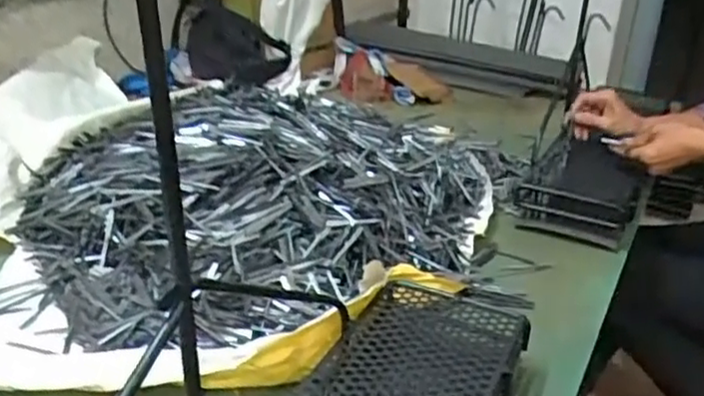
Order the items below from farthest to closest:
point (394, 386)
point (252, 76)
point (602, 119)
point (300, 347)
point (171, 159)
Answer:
1. point (252, 76)
2. point (602, 119)
3. point (300, 347)
4. point (394, 386)
5. point (171, 159)

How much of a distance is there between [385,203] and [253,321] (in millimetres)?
305

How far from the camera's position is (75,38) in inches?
55.20

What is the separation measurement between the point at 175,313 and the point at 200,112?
0.637 metres

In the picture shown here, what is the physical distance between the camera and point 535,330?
0.755 m

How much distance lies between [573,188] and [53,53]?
1.076 metres

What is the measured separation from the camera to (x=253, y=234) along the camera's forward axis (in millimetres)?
853

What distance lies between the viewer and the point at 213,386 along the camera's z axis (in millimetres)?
645

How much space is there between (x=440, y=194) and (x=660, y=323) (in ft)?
1.284

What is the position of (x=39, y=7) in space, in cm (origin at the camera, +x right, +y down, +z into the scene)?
(-58.3, -35.6, 130.5)

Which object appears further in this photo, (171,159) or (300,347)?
(300,347)

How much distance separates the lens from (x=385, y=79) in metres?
1.649

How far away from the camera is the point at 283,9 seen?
1596 mm

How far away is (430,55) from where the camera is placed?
1758mm

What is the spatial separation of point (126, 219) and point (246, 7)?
981mm

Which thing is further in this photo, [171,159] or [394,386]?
[394,386]

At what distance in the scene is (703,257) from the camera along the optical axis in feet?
3.343

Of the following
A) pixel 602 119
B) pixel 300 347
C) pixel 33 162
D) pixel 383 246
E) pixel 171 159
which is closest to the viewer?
pixel 171 159

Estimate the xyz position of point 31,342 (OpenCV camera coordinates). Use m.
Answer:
(-0.314, 0.142, 0.690)

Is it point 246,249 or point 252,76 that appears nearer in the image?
point 246,249

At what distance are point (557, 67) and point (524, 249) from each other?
0.805 metres

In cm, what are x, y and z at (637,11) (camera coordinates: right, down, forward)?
(100.1, -65.5, 235.6)

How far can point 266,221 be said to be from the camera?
34.04 inches
